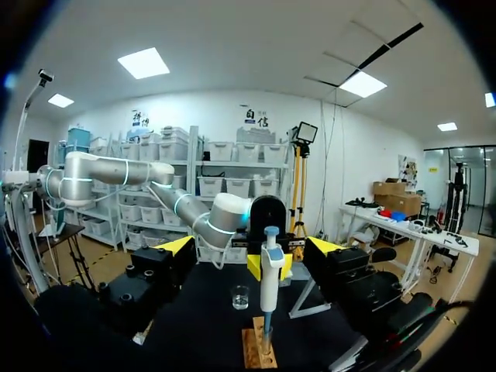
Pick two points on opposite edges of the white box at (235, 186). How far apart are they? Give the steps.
Actual size ≈ 25.1 cm
Edge pixels: (226, 186), (249, 188)
Size in pixels = √((249 − 226)² + (188 − 186)²) = 23 px
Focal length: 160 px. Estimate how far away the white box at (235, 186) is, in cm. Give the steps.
Depth = focal length × actual size ÷ size in pixels = 160 × 25.1 ÷ 23 = 174.6 cm
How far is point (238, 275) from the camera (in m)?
0.70
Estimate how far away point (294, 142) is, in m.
1.72
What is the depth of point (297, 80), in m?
2.01
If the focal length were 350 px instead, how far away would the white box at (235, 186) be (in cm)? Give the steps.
Depth = focal length × actual size ÷ size in pixels = 350 × 25.1 ÷ 23 = 382.0 cm
